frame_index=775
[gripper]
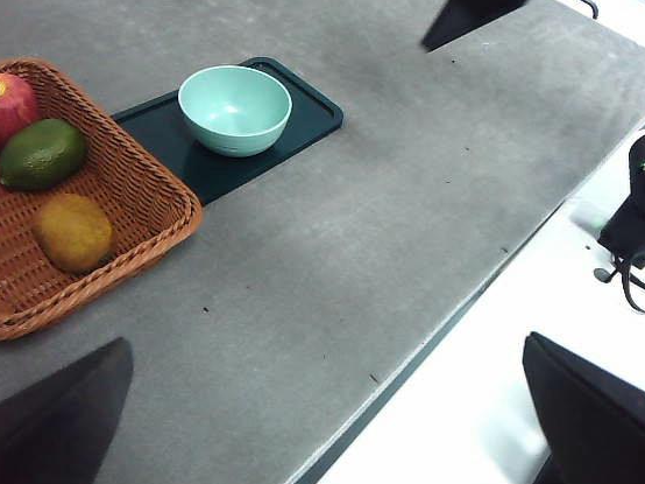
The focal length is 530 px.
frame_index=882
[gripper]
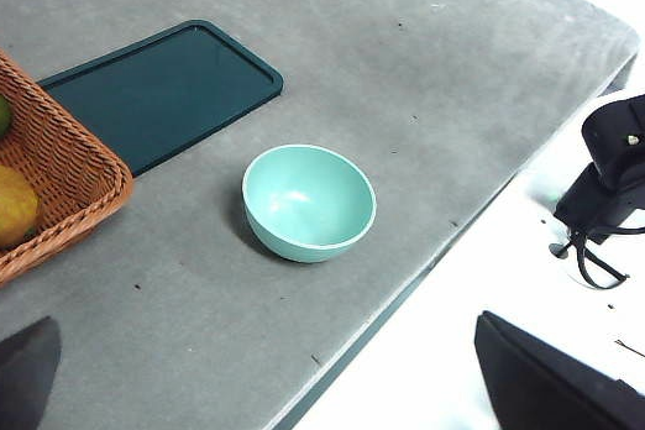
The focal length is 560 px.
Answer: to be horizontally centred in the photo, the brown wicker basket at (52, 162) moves right.
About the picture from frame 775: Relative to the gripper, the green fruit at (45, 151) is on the left.
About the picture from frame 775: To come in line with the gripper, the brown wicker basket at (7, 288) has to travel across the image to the right.
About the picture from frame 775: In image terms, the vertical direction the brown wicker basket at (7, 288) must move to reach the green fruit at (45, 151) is up.
